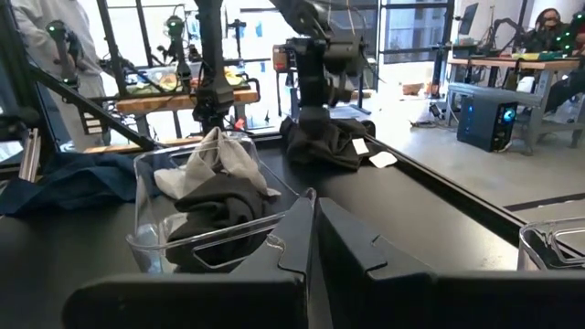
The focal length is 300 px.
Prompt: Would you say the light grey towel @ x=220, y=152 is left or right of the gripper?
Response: Left.

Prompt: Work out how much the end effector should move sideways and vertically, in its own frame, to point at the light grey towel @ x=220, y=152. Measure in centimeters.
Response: Left: 11.4 cm and down: 7.6 cm.

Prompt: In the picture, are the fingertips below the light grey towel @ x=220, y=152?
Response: Yes.

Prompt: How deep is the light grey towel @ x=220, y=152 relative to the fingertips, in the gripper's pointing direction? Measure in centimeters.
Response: 30.9 cm.

